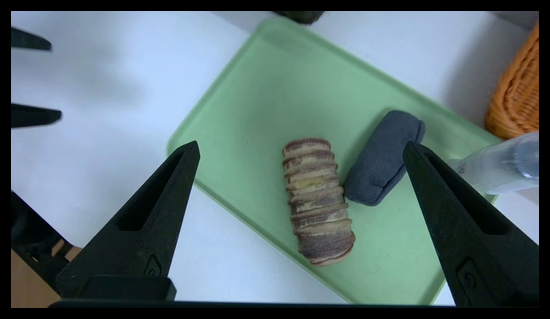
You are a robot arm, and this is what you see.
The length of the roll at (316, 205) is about 15 cm.
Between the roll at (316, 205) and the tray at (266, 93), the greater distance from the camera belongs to the tray.
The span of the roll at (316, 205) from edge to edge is 6 cm.
